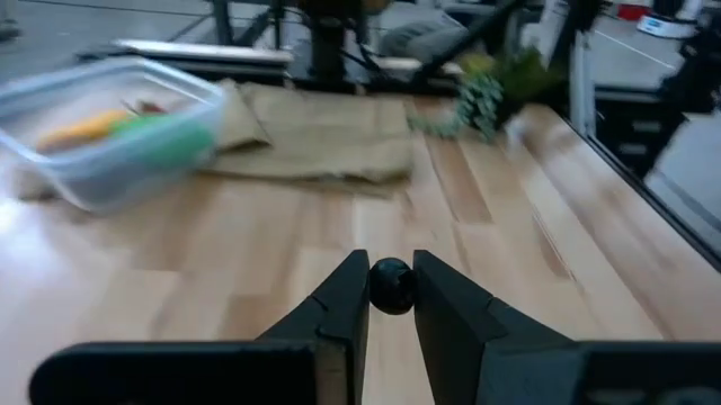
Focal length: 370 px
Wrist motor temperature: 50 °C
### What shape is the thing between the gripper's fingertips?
It looks round, like a little ball.

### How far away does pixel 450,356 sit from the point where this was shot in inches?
2.9 inches.

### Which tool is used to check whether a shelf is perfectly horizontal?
A spirit level

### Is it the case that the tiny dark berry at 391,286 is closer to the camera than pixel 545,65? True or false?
True.

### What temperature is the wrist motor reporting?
The wrist motor is reporting 50 °C.

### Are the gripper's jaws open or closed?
Closed on a small object

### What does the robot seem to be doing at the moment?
It seems to be picking up or moving a small item over a wooden table.

